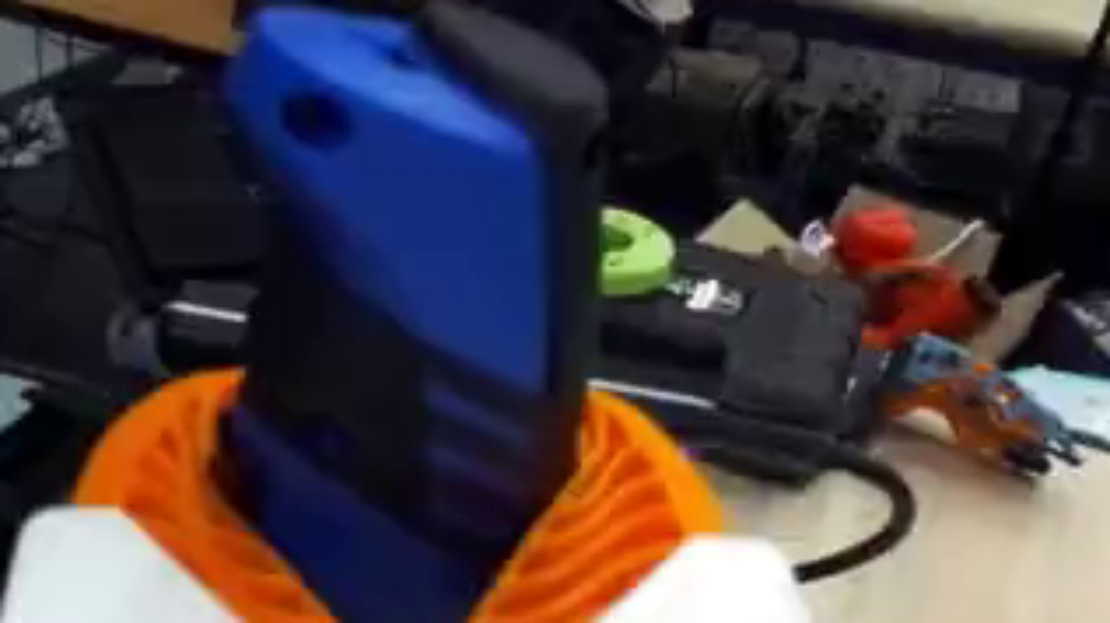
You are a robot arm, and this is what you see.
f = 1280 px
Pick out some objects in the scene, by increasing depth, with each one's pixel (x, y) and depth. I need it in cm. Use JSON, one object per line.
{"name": "green tape roll", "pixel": [639, 257], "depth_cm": 82.7}
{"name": "cardboard box", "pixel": [964, 246], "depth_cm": 118.6}

